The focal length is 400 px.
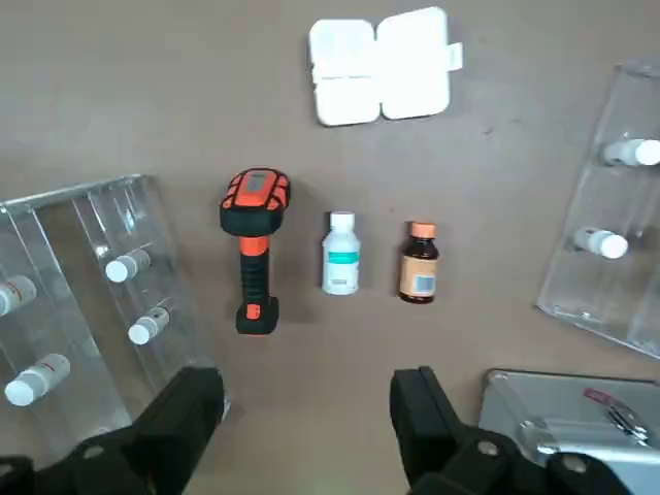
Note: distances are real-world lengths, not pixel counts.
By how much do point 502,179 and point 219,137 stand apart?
1.163ft

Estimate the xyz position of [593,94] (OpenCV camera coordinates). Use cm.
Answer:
(30.6, -18.5, 46.5)

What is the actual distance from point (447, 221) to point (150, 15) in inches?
16.90

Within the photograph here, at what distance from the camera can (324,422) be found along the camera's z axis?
585mm

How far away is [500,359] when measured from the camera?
1.811ft

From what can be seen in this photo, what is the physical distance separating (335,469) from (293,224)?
0.383 meters

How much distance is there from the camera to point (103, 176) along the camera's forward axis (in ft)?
1.660

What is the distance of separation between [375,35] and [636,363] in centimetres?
55.5

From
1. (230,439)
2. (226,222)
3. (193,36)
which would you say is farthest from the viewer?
(230,439)

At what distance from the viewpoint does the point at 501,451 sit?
9.1cm

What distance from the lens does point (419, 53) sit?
43.3 cm

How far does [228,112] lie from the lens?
48.2 cm

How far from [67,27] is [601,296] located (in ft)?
2.437

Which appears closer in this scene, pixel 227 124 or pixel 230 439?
pixel 227 124

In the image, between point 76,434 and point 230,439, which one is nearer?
point 76,434

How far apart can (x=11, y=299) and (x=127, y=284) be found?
0.136 metres

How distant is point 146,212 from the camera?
51.7 centimetres

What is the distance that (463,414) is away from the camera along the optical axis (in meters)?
0.574

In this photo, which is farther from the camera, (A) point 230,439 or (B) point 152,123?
(A) point 230,439

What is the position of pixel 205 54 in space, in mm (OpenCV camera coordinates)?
(-150, -232, 465)

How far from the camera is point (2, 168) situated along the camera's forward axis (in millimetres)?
506

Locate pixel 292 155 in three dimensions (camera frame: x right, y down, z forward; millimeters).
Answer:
(-50, -119, 493)

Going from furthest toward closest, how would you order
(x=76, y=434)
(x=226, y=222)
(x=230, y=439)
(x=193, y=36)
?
1. (x=230, y=439)
2. (x=76, y=434)
3. (x=193, y=36)
4. (x=226, y=222)
